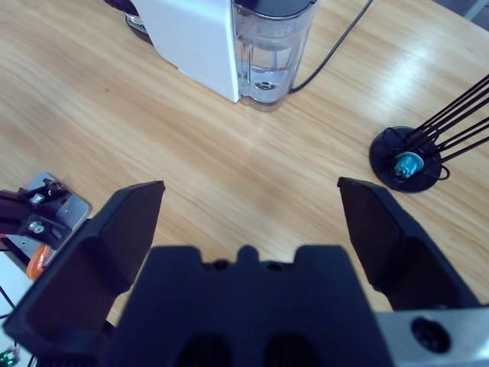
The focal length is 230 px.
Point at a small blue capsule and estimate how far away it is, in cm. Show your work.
Location: (406, 164)
Endpoints: (399, 153), (413, 174)
Span in the image = √((413 - 399)² + (174 - 153)²) = 25 px
Actual span ≈ 3.5 cm
Distance from the camera = focal length × actual span / span in the image = 230 × 3.5 / 25 = 32.2 cm
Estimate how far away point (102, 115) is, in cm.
38.4
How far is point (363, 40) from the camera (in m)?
0.413
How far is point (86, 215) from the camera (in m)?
0.342
